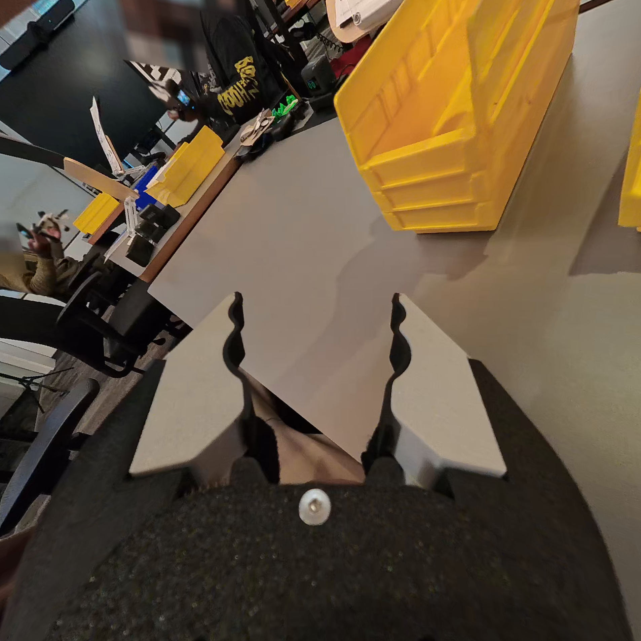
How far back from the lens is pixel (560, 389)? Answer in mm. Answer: 169
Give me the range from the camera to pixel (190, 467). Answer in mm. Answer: 60
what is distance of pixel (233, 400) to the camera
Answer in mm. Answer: 75
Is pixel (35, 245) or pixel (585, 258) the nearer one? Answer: pixel (585, 258)
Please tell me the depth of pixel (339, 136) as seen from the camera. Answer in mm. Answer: 568
